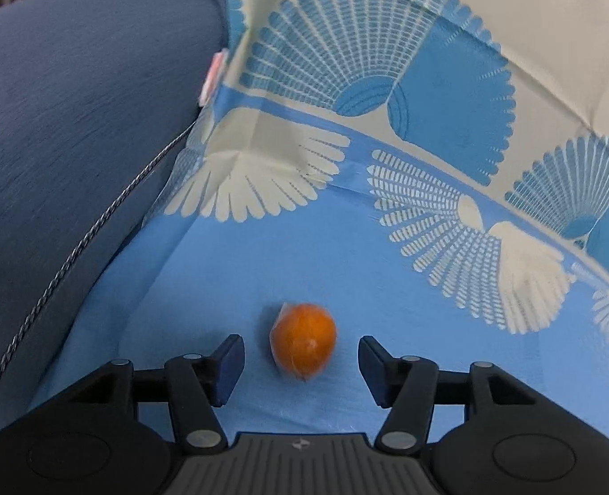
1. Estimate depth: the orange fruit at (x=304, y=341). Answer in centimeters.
17
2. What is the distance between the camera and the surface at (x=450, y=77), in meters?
0.26
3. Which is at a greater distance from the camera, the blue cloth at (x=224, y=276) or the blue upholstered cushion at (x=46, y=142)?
blue cloth
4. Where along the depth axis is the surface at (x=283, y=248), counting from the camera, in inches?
10
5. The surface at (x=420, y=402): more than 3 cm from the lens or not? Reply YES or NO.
YES
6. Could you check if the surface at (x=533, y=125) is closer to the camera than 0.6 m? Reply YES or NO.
YES
